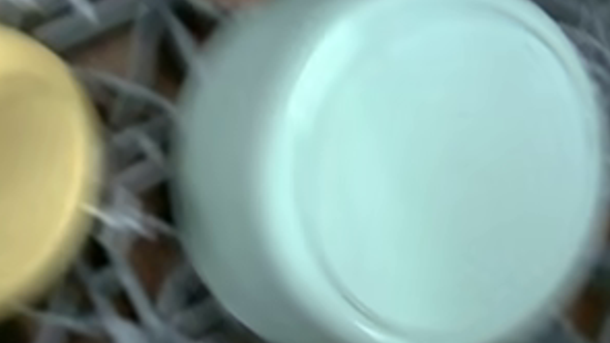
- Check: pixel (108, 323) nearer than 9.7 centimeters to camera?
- No.
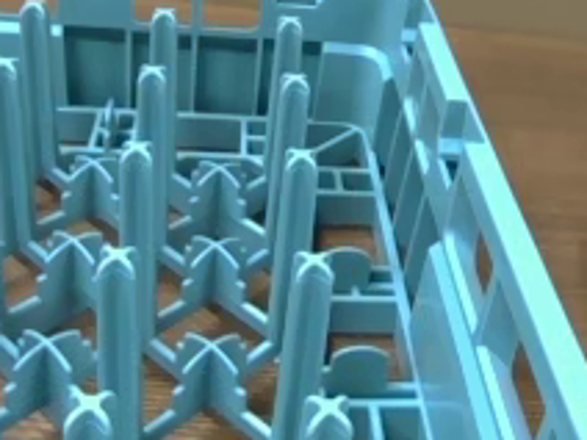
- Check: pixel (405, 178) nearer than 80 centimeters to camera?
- Yes.
